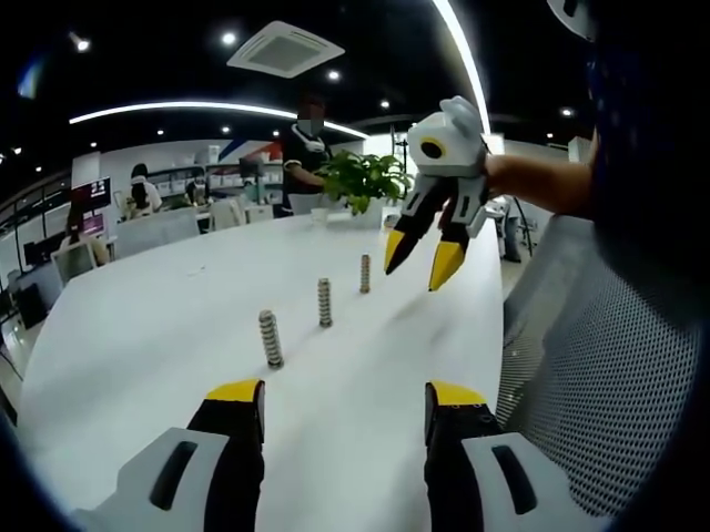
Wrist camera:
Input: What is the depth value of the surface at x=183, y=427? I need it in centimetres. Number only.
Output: 11.9
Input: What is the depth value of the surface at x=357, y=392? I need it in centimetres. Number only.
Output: 17.8
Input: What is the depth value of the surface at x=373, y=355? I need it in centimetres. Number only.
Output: 22.6
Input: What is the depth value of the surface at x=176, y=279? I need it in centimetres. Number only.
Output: 41.7
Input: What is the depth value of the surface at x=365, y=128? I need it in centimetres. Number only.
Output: 483.3
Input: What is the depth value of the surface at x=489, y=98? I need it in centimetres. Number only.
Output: 269.1
